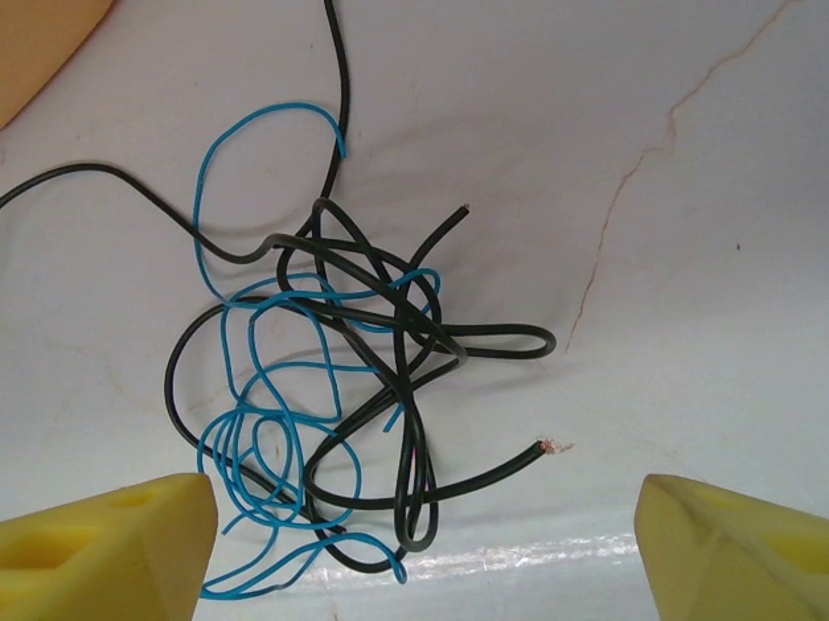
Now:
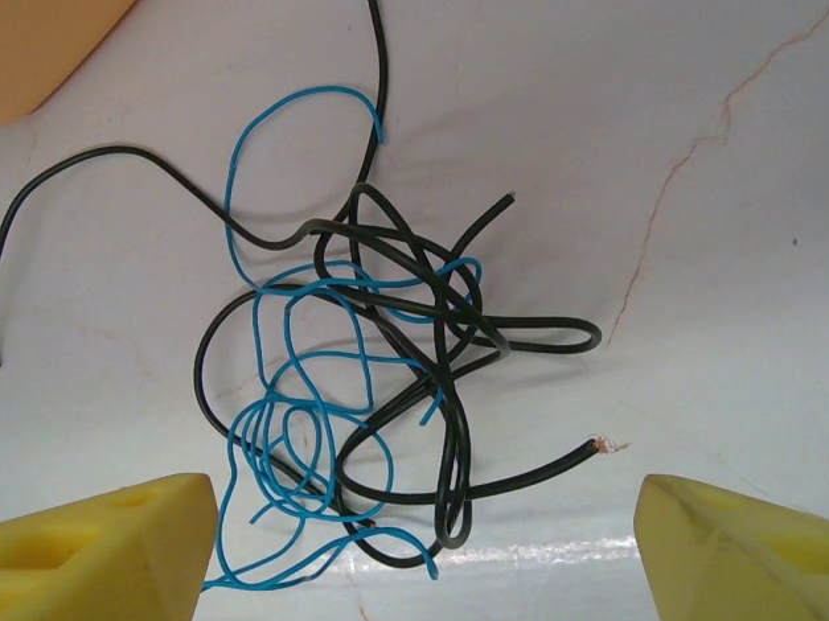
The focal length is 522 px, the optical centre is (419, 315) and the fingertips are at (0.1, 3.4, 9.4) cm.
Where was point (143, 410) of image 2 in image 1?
[115, 424]
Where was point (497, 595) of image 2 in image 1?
[467, 597]
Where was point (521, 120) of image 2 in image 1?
[477, 134]
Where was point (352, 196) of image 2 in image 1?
[314, 211]
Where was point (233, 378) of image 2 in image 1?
[204, 390]
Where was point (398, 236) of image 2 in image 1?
[358, 249]
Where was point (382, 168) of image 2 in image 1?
[345, 182]
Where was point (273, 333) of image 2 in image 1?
[241, 345]
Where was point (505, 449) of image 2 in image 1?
[470, 453]
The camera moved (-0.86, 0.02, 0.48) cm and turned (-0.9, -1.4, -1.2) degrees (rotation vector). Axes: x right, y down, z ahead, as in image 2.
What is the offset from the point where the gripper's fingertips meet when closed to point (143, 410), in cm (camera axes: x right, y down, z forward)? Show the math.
Match in image 1: (115, 424)
Lens distortion: small, but the shift is too small to rely on once the turn is undone
Estimated depth ≈ 23.1 cm
Right of the camera = (x - centre x) × depth / focal length = (143 - 419) × 23.1 / 522 = -12.2 cm
Down from the camera = (y - centre y) × depth / focal length = (410 - 315) × 23.1 / 522 = 4.2 cm
From the fingertips = (right, down, depth) - fingertips = (-12.2, 4.2, 23.1) - (0.1, 3.4, 9.4) = (-12.3, 0.8, 13.7) cm
Is that point where the fingertips would close? no
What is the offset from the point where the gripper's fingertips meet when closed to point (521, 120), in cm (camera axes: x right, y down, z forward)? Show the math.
Match in image 1: (477, 134)
Lens distortion: small
Corrected for the turn = (477, 134) rotated by (0.9, 1.4, 1.2) degrees = (494, 126)
Shift in x = 494 - 521 = -27 px
Pixels from centre = 494 - 419 = 75 px
Depth = (focal length × move right - pixels from centre × move ahead) / shift = (522 × (-0.86) - 75 × 0.48) / (-27) = (-448.92 - 36) / (-27) = -484.92 / (-27) = 18.0 cm
Right of the camera = (x - centre x) × depth / focal length = (521 - 419) × 18.0 / 522 = 3.5 cm
Down from the camera = (y - centre y) × depth / focal length = (120 - 315) × 18.0 / 522 = -6.7 cm
From the fingertips = (right, down, depth) - fingertips = (3.5, -6.7, 18.0) - (0.1, 3.4, 9.4) = (3.4, -10.1, 8.6) cm
Is that point where the fingertips would close? no
